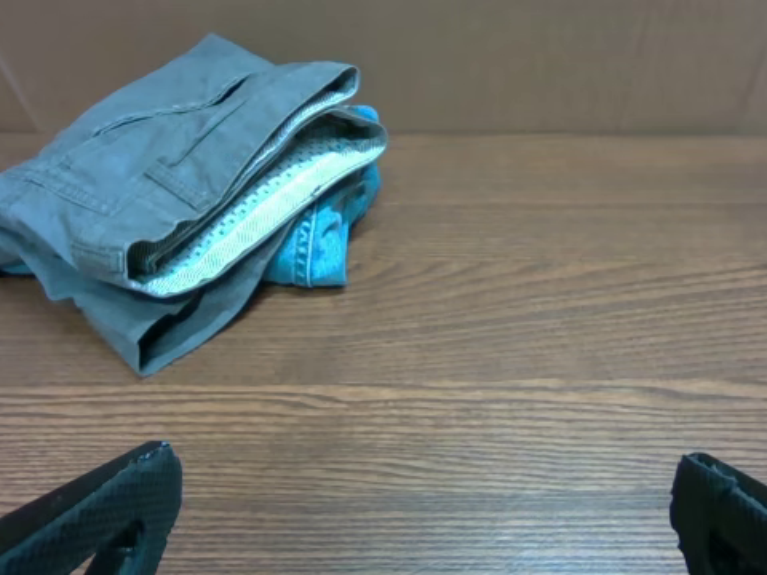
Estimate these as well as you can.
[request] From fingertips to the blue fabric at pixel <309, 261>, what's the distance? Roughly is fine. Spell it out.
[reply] two hundred eighty-five millimetres
